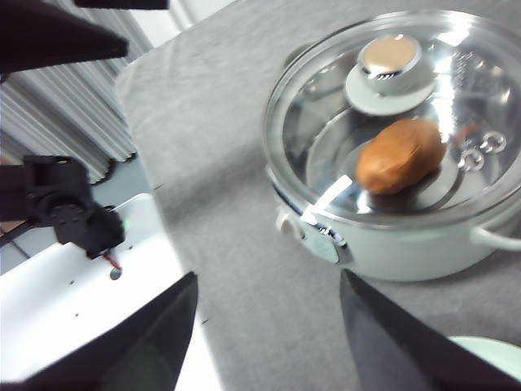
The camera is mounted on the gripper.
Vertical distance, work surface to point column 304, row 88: 12 centimeters.
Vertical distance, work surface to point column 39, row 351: 0 centimeters.
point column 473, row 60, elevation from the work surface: 12 centimeters.
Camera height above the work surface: 40 centimeters.
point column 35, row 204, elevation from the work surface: 14 centimeters.
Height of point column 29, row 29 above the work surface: 32 centimeters.
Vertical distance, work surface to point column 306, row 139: 7 centimeters.
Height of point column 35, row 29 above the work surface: 32 centimeters.
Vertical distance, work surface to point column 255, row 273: 0 centimeters.
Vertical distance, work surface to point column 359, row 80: 17 centimeters.
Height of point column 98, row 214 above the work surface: 5 centimeters.
